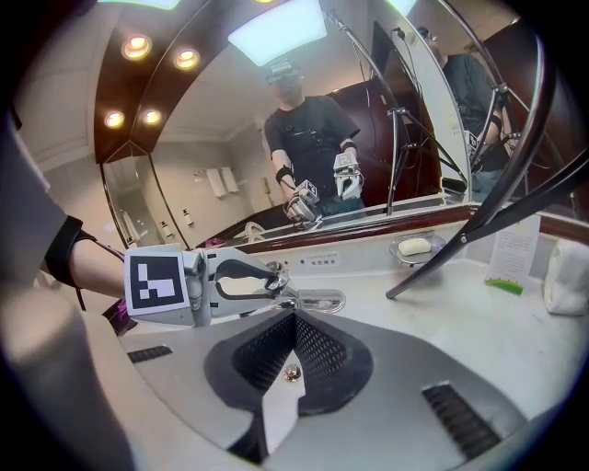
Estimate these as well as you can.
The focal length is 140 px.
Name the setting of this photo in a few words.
A bathroom vanity with mirrors
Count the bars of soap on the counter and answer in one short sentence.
There is one bar of soap on the counter.
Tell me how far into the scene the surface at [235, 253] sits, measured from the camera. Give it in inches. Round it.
8 inches
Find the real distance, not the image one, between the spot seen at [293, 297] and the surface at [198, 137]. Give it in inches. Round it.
85 inches
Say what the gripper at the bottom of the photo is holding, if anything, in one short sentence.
The gripper at the bottom isn't visibly holding anything.
